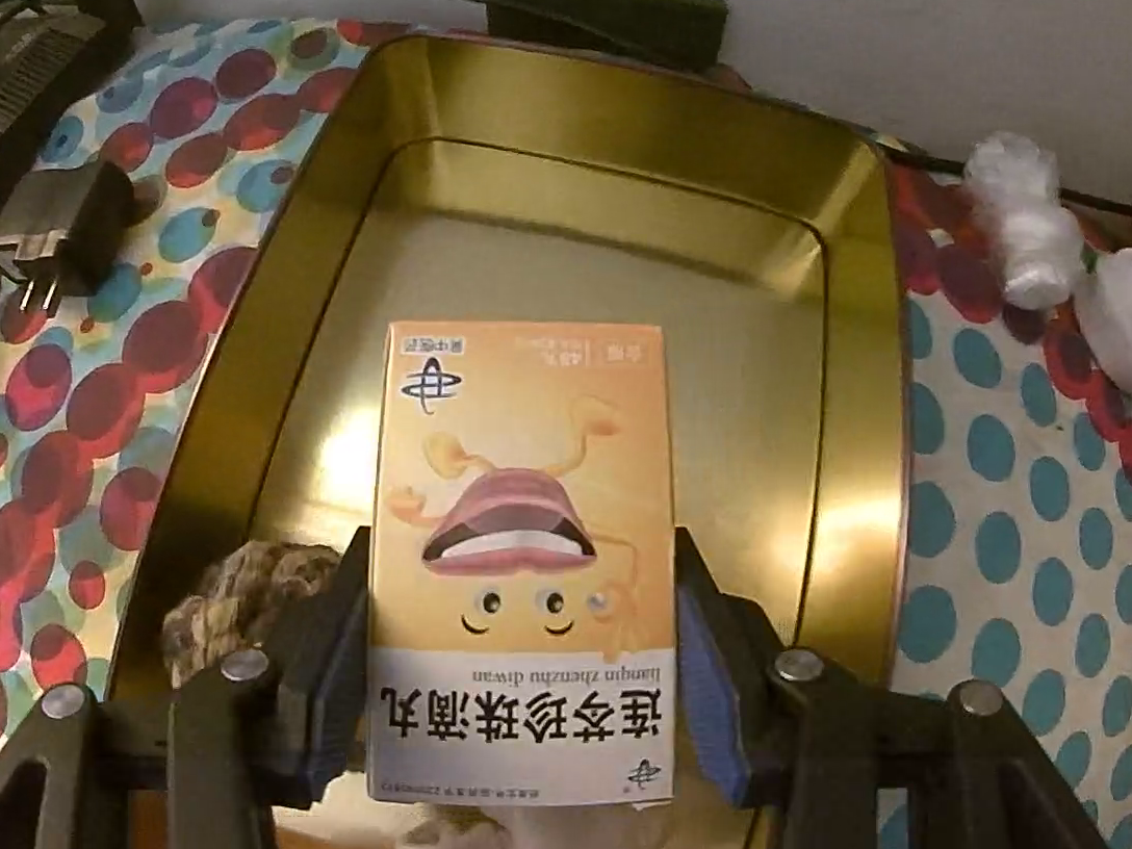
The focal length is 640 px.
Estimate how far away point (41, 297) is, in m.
0.191
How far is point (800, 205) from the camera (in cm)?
18.7
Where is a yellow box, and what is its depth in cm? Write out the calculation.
Pixel: (521, 564)
Edges: (371, 563), (672, 563)
Size in pixels = 672 - 371 = 301 px
Actual size: about 4.9 cm
Depth = focal length * actual size / size in pixels = 640 * 4.9 / 301 = 10.4 cm
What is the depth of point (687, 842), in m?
0.128
